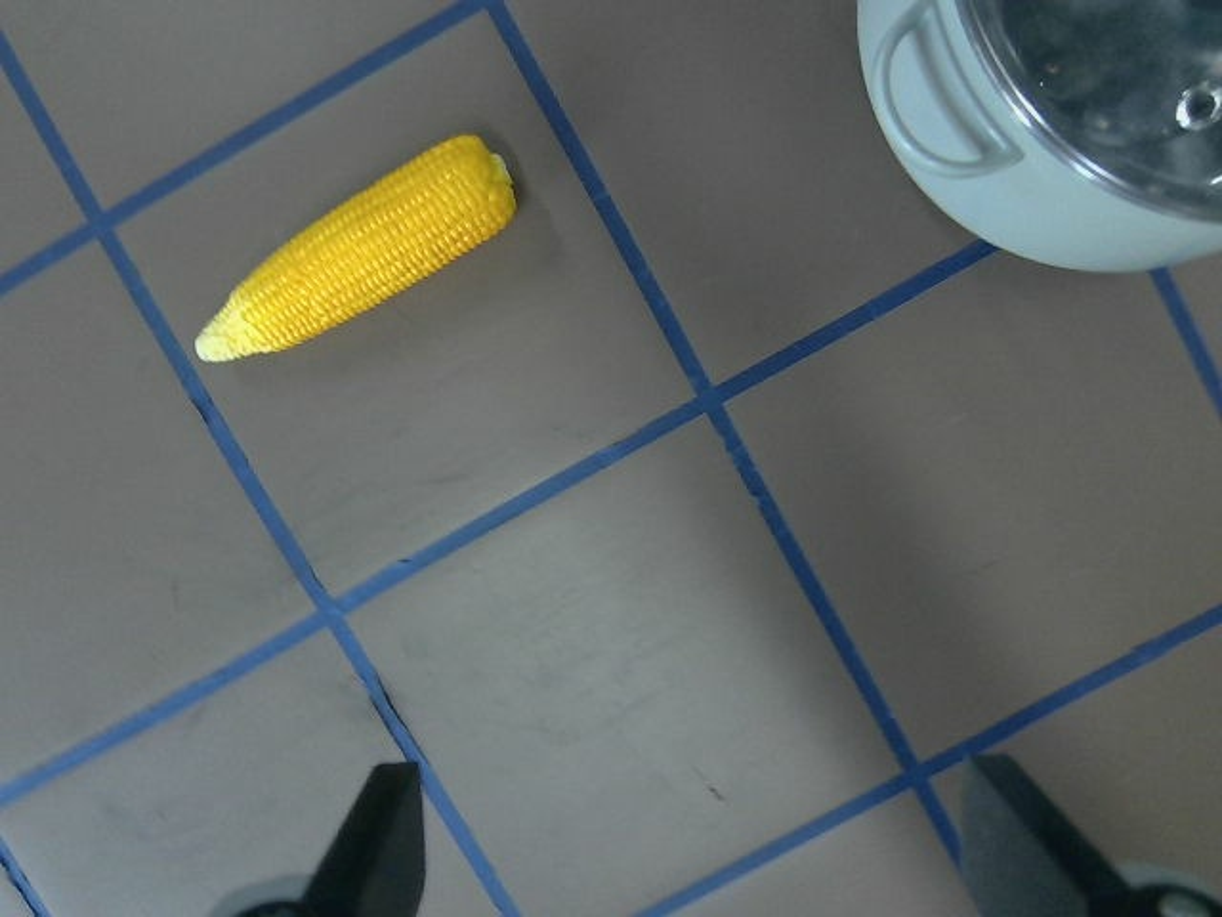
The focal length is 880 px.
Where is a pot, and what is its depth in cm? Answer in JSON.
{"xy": [1058, 123], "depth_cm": 33.6}
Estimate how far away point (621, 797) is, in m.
0.50
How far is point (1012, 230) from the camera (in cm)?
37.8
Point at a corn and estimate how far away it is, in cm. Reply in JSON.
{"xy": [443, 201], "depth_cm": 42.8}
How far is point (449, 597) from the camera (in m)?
0.49
